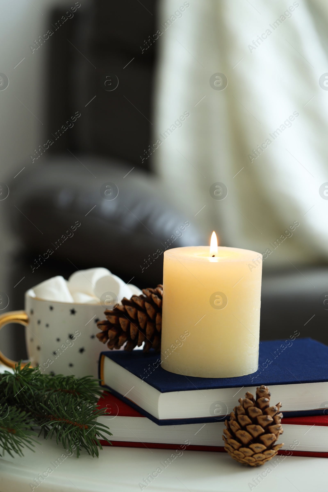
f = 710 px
Compare the depth of the burning white pillar candle at x=211, y=310 and the spot at pixel x=77, y=369. Which is farther? the spot at pixel x=77, y=369
How far does the spot at pixel x=229, y=407 lie from the point of view of this shot? Maybe 0.528 m.
Report the point-to-point distance between the burning white pillar candle at x=211, y=310 and the spot at pixel x=202, y=397. Close to 0.064 m.
So how far away from us is the fir branch at x=75, y=424 in this picture? It's 0.525 m away.
For this image, is the pine cone on table at x=253, y=429 less than 0.4 m away from the camera? Return a boolean. false
Report the point-to-point distance between the fir branch at x=75, y=424 and the pine cone on table at x=253, y=429. Somewhere around 0.132 m.
What's the distance to the spot at pixel x=202, y=397 from the camera position? The camera is 0.523 m from the spot at pixel x=202, y=397.
